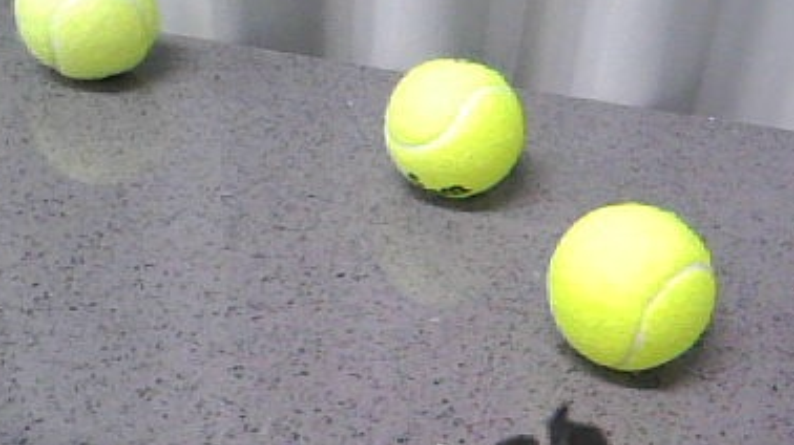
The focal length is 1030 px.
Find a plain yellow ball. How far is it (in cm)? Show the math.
Location: (631, 269)
Opposite edges: (549, 287), (715, 287)
Size in the image = 715 − 549 = 166 px
Real size ≈ 6.5 cm
Depth = focal length × real size / size in the image = 1030 × 6.5 / 166 = 40.3 cm
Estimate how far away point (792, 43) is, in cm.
62.7
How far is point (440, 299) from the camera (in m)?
0.44
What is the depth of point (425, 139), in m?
0.48
